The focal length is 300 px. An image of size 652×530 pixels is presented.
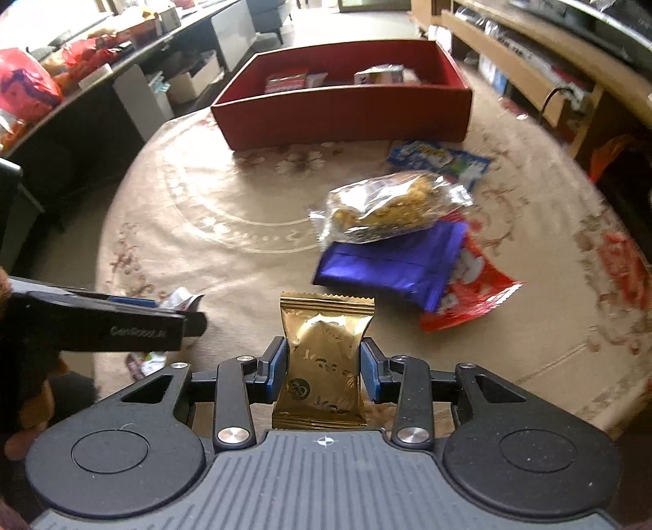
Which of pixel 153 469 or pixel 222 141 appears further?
pixel 222 141

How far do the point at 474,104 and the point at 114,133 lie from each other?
71.2 centimetres

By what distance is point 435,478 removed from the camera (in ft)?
0.141

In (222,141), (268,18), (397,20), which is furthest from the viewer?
(397,20)

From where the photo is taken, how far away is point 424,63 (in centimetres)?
34.6

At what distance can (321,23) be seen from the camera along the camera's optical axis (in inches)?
64.95

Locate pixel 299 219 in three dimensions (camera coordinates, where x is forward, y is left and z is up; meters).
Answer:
(0.266, 0.024, 0.049)

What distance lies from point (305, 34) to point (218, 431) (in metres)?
2.127

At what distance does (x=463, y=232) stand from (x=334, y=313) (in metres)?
0.122

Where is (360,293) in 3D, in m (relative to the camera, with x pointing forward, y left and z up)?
(0.222, -0.026, -0.013)

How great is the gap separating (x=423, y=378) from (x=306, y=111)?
287 millimetres

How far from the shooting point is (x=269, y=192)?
290mm

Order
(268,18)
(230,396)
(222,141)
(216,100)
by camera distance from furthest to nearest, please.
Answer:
(268,18), (222,141), (216,100), (230,396)

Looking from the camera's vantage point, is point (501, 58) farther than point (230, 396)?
Yes

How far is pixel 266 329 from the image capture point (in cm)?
21.9

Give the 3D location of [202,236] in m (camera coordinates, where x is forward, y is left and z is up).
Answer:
(0.277, 0.119, 0.038)

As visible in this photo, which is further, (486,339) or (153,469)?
(486,339)

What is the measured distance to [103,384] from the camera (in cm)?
20.7

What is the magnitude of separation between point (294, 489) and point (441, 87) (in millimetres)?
314

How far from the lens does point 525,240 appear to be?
0.221 meters

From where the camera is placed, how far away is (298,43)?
4.541 ft

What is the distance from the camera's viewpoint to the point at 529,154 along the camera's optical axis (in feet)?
0.878

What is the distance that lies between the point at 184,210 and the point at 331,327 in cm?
24.6
